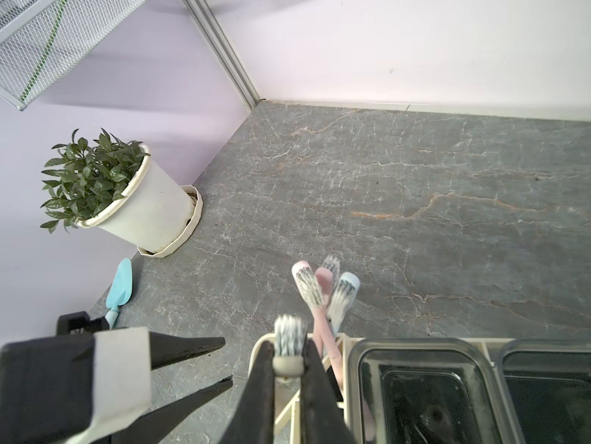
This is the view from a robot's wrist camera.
how far away is the point at (425, 316) from the camera in this shot
Give it in cm. Return JSON. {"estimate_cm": 25.6}
When you look at this picture and think about how far things are from the camera, which would you say is nearer, the point at (443, 242) or the beige toothbrush located at (286, 335)? Return JSON. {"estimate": "beige toothbrush located at (286, 335)"}
Quick one: depth of the point at (221, 231), in cm? Return JSON. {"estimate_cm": 45.0}
How far is the point at (341, 97) from where the picture was taken, in cm? Return JSON. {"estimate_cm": 49.1}
When you look at this photo, can you tell me which of the two, the point at (200, 32) or the point at (253, 363), is positioned farther away from the camera that took it? Return JSON. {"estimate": "point at (200, 32)"}
Along the viewing direction, how far away is the point at (393, 32), in cm? Return JSON. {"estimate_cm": 34.8}
